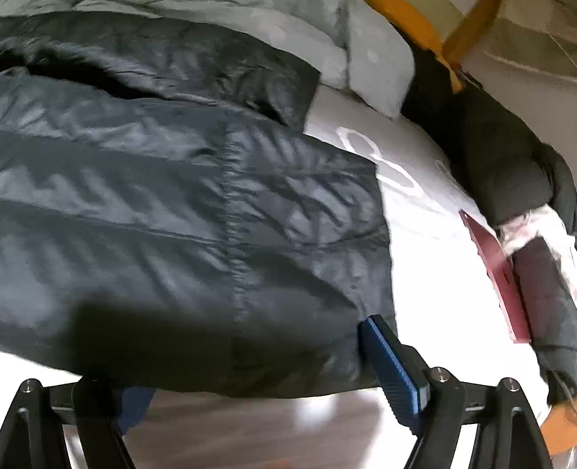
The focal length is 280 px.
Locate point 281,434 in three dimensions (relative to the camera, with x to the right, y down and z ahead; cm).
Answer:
(-0.2, 9.0, 10.0)

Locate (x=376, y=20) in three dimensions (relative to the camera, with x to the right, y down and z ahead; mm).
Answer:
(234, -543, 511)

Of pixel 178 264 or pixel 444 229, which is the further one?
pixel 444 229

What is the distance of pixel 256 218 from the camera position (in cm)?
12.8

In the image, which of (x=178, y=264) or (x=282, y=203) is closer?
(x=178, y=264)

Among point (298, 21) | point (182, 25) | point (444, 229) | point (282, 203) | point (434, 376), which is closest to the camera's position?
point (434, 376)

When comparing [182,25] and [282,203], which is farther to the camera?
[182,25]

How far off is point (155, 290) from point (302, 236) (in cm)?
7.3

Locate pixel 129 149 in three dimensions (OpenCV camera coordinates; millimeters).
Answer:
(-81, -45, 120)

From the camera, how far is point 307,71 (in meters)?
0.249

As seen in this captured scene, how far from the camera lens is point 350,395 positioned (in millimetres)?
127

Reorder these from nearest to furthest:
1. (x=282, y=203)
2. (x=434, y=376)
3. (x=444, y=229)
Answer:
(x=434, y=376)
(x=282, y=203)
(x=444, y=229)

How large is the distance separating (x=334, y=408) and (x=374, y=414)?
1.12 inches

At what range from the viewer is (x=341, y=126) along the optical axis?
371 millimetres

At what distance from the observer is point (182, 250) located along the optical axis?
0.105 meters

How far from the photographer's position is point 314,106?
1.232 ft

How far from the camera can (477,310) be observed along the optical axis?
0.245m

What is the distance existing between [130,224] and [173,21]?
0.769ft

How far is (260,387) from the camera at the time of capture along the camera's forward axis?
0.096 m

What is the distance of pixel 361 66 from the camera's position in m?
0.491

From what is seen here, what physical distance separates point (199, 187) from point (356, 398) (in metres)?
0.138

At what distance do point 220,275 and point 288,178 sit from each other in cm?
6.9

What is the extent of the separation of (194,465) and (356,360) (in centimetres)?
8.6
